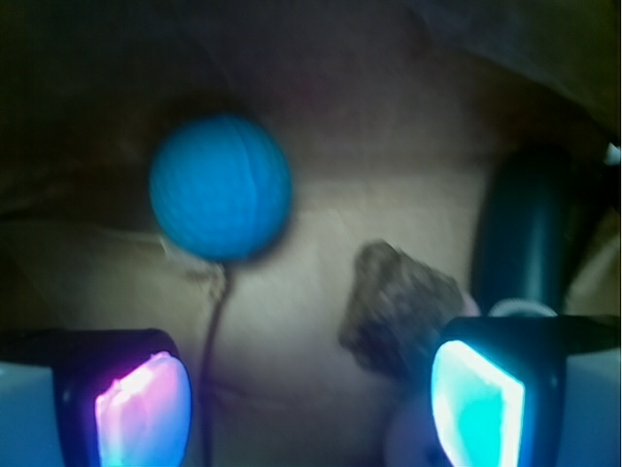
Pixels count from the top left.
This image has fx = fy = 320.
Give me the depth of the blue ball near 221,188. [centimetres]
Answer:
It's 8.4 centimetres away.
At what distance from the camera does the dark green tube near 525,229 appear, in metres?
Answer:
Its depth is about 0.094 metres.
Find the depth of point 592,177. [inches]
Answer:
4.2 inches from the camera.
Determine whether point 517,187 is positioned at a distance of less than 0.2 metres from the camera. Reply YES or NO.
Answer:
YES
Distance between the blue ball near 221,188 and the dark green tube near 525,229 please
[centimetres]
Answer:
Roughly 9.1 centimetres in a straight line.
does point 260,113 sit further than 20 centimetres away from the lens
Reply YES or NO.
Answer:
NO
